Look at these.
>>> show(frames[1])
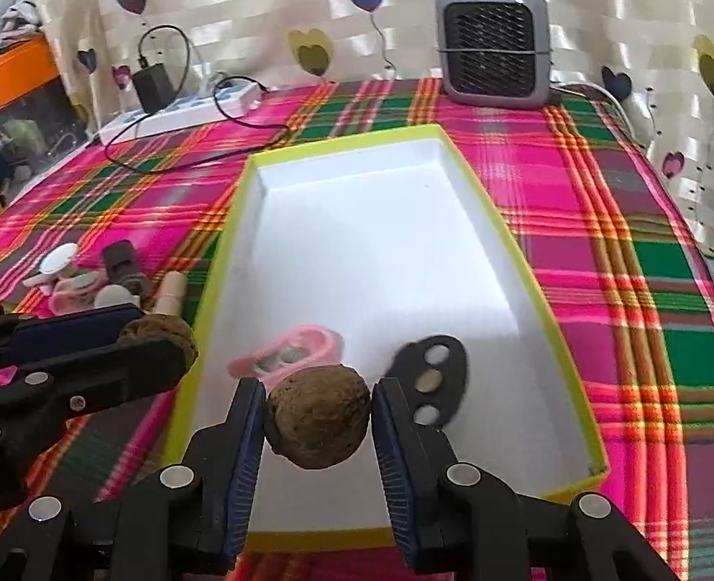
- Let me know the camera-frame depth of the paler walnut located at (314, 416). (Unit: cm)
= 10.9
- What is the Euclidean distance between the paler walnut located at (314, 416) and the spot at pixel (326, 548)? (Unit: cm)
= 5.4
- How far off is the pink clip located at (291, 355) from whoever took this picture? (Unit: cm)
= 19.5
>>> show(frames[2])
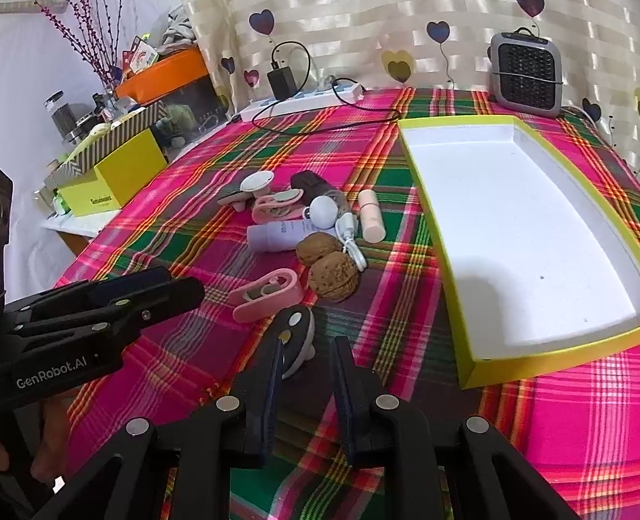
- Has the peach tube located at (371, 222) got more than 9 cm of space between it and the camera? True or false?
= true
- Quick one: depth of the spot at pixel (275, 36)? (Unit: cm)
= 51.9
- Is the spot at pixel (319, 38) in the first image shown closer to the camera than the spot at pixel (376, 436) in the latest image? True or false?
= false
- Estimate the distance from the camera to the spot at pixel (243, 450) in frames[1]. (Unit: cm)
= 8.9
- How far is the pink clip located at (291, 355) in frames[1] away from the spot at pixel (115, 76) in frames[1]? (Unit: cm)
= 70.1
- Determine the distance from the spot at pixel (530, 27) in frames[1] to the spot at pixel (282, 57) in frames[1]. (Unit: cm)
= 34.9
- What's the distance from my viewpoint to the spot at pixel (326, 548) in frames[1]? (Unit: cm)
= 12.6
